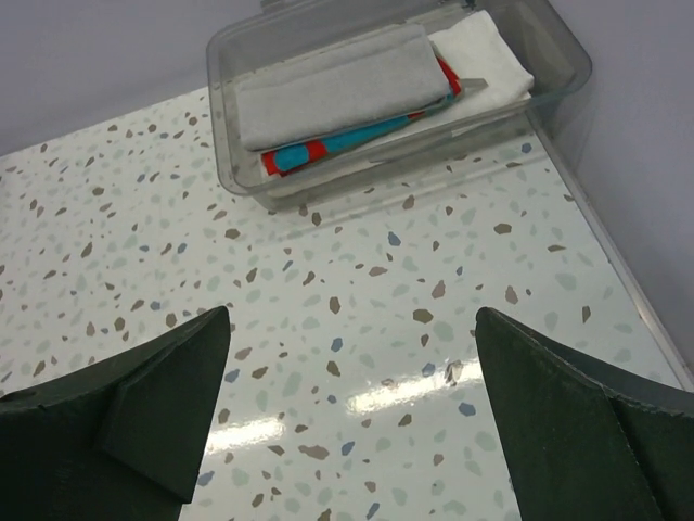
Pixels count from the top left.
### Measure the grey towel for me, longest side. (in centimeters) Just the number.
25.0

